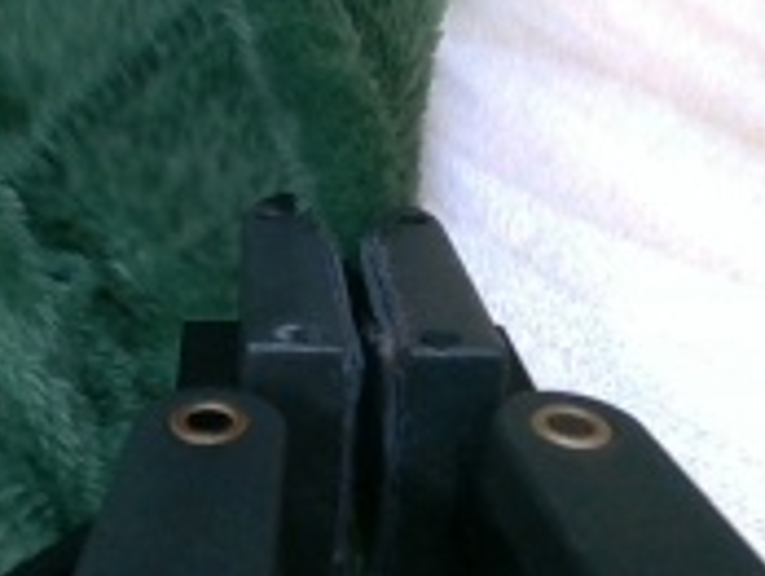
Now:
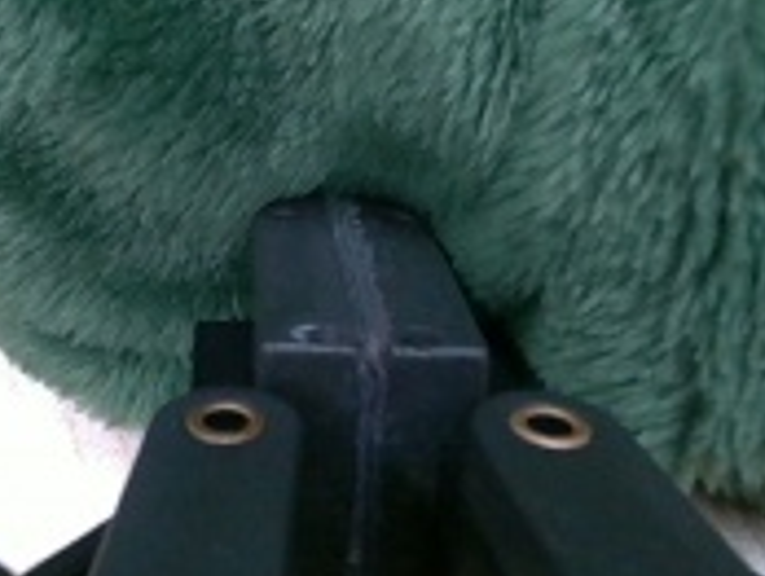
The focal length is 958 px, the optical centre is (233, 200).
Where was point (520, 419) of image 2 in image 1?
on the gripper
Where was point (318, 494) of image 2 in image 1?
on the gripper
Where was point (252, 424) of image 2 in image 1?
on the gripper
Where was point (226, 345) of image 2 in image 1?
on the gripper
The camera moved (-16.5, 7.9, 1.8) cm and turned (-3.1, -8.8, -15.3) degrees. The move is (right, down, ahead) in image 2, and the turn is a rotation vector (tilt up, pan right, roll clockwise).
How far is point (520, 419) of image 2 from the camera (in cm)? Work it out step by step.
Same point in image 1: it moves with the camera, so can't triangulate
Depth by eye ≈ 7.0 cm
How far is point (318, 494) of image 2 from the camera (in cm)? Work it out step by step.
Same point in image 1: it moves with the camera, so can't triangulate
Depth by eye ≈ 7.6 cm
